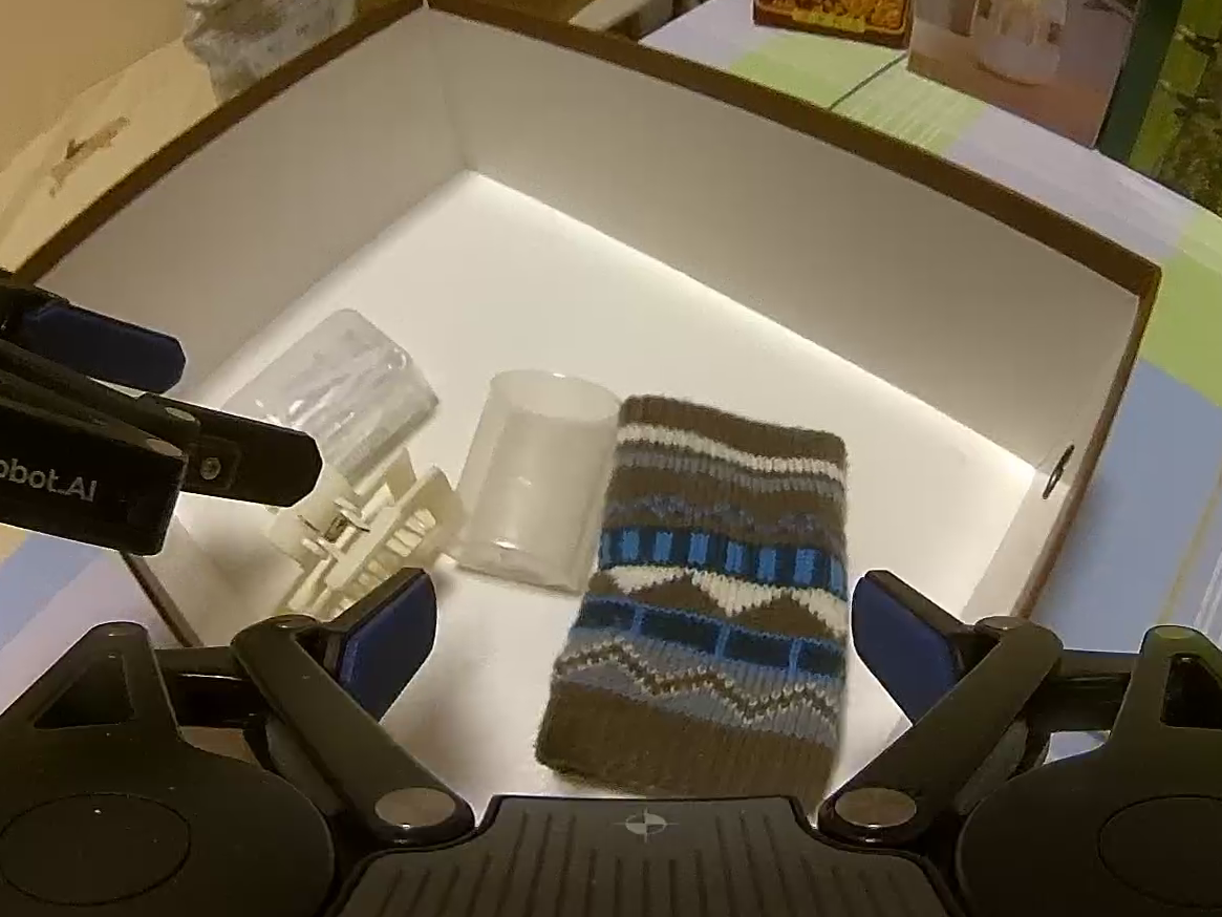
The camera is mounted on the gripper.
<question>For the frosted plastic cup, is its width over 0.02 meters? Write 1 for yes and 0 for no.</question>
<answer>1</answer>
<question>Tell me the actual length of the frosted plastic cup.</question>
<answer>It measures roughly 0.080 meters.</answer>
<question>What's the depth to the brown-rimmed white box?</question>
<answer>0.262 meters or so.</answer>
